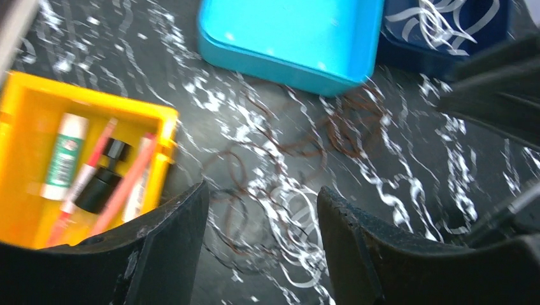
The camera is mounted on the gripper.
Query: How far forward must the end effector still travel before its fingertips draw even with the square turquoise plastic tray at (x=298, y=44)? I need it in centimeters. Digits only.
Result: 23.7
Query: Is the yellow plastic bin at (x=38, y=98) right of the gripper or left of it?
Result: left
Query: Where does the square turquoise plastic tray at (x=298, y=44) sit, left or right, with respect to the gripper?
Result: right
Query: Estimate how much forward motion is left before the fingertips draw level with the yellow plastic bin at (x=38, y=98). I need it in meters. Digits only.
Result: 0.089
